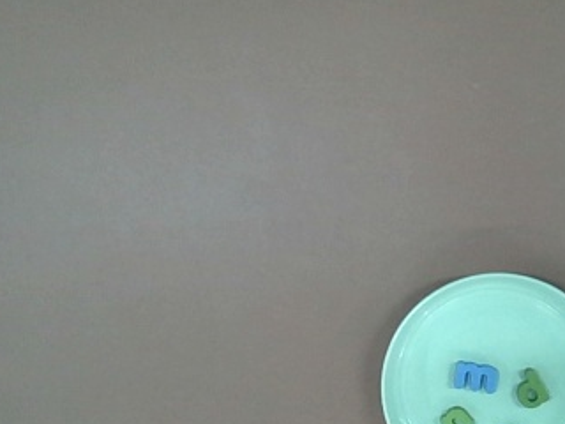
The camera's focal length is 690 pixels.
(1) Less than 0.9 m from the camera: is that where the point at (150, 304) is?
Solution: yep
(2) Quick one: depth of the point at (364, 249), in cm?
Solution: approximately 60.7 cm
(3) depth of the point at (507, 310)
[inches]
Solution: approximately 22.7 in
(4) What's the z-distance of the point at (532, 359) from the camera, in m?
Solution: approximately 0.571 m
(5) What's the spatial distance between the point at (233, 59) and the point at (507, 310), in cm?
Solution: approximately 32.8 cm
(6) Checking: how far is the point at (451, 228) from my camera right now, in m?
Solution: approximately 0.592 m
